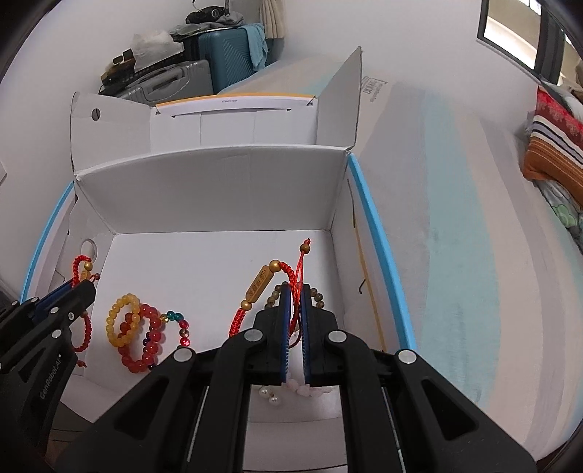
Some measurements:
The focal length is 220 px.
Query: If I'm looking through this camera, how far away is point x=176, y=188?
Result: ~21.5 cm
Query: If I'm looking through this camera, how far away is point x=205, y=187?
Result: ~22.0 cm
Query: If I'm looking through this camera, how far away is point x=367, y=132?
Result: ~48.9 cm
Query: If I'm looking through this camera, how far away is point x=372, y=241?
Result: ~14.7 cm
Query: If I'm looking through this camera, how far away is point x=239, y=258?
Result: ~25.7 cm
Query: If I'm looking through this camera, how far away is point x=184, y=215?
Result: ~25.0 cm
